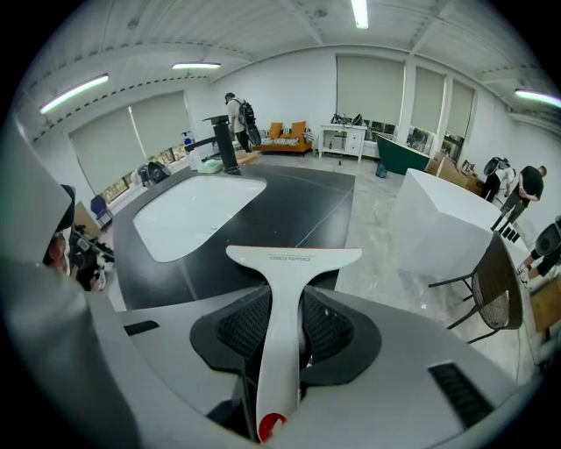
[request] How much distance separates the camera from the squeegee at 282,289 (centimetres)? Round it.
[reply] Somewhere near 11cm.
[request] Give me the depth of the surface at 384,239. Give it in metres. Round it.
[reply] Looks like 1.04m.
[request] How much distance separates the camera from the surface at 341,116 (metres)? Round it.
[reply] I'd say 2.43m.
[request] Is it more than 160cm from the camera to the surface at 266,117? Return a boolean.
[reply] true
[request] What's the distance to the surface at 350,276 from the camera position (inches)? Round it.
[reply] Maybe 34in.
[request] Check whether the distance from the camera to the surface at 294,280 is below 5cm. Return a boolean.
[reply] false
